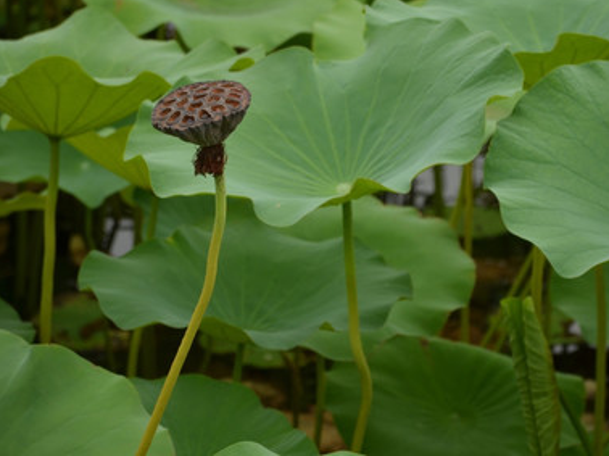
Give me the longest visible dimension of the lotus seed pod at column 202, row 111. [centimeters] Round it. Number only.
Answer:
8
The thin green stem at column 49, row 247 width in centimeters? Round it. Number only.
Answer:
1
If you stretched a string from the thin green stem at column 49, row 247 straight to the green lotus leaf at column 348, row 120, how long would it be in centimeters? Round it. Number only.
Answer:
38
how long is the green lotus leaf at column 348, row 120 actually, not in the image
[centimeters] Round it. Number only.
Answer:
42
the lotus seed pod at column 202, row 111 vs the thin green stem at column 49, row 247, which is further away
Answer:
thin green stem
